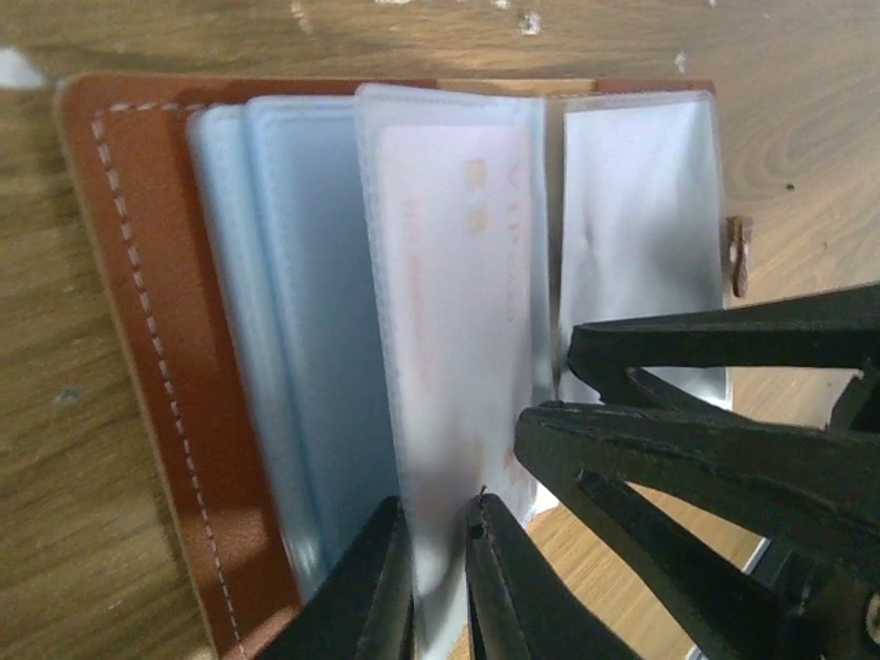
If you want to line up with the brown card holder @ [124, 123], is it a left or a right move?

Left, that's it.

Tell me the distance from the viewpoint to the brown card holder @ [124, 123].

Estimated at 6.7cm.

